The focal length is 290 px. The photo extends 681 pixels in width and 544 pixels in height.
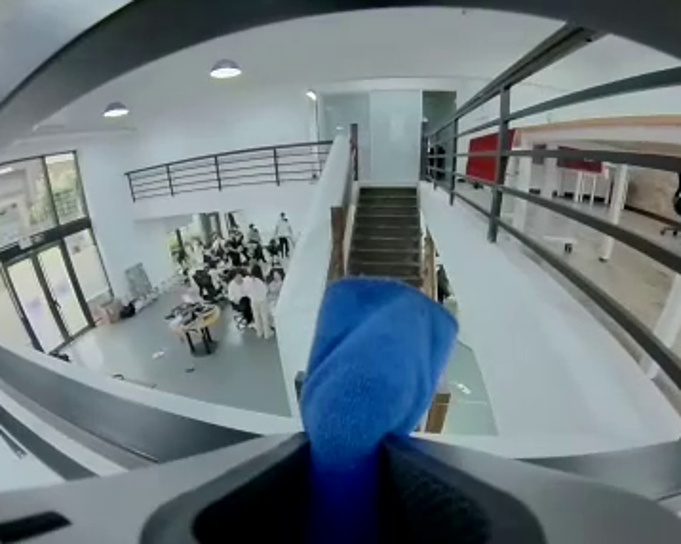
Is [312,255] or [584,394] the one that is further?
[312,255]

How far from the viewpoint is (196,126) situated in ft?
20.22

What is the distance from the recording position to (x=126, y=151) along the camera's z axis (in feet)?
21.89

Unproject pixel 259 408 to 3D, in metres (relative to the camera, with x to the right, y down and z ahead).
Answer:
(-1.224, 2.030, 3.939)

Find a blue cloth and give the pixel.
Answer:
(369, 369)

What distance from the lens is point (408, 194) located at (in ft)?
17.91

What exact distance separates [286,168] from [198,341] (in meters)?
4.17

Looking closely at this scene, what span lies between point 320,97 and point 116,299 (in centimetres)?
752.1

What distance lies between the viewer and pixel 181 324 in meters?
4.69

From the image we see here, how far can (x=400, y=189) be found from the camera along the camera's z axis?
5579 millimetres

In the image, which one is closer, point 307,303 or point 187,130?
point 307,303

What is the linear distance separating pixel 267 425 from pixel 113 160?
8955 mm

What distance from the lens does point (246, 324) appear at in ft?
19.33

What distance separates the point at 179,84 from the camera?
540.9cm

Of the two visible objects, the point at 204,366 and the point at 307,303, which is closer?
the point at 307,303

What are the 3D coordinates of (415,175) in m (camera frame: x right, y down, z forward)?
(1.918, -2.486, 7.093)

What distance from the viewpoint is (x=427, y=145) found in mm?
5216

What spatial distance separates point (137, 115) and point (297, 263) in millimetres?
6973
